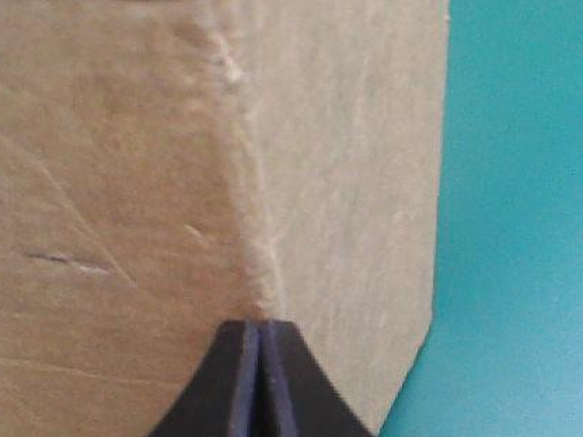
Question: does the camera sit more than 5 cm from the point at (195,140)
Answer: yes

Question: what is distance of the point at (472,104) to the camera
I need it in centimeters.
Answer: 30.7 cm

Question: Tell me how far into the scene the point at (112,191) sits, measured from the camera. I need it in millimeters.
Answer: 111 mm

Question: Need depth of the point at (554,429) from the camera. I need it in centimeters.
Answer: 23.1 cm

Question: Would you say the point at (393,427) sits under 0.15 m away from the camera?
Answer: no

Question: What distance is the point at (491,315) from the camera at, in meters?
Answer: 0.254 m

